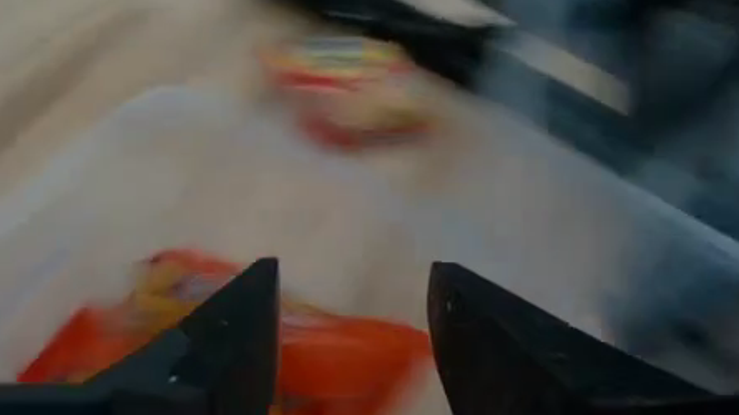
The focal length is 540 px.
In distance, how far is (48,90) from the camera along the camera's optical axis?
362mm

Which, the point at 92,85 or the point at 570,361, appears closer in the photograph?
the point at 570,361

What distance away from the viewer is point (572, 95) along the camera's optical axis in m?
0.586

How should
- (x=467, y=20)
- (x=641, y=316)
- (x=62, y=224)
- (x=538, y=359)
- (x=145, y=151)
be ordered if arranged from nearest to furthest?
1. (x=538, y=359)
2. (x=62, y=224)
3. (x=145, y=151)
4. (x=641, y=316)
5. (x=467, y=20)

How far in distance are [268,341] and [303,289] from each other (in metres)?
0.270

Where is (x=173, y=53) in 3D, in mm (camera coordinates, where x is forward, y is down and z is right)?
(433, -129, -165)

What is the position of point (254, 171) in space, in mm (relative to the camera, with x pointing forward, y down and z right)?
(396, -27, -87)

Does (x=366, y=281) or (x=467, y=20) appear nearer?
(x=366, y=281)

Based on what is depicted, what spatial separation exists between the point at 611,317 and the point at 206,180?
0.338 metres

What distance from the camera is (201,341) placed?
68 mm

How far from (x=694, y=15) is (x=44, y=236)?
0.365 metres

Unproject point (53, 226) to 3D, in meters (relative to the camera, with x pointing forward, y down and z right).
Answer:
(0.308, 0.012, -0.192)

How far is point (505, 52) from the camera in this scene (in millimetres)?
574

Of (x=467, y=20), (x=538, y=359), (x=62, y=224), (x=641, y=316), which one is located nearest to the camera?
(x=538, y=359)

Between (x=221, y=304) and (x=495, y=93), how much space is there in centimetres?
53.1

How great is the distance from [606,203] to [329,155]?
0.286 metres

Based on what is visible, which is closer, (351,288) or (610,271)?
(351,288)

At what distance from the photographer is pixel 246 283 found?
91mm

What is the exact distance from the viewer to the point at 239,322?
0.074 meters

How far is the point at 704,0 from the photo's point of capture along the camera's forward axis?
0.263m

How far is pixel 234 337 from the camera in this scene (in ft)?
0.229

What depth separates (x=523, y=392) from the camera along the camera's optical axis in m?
0.072

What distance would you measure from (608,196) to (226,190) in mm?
379
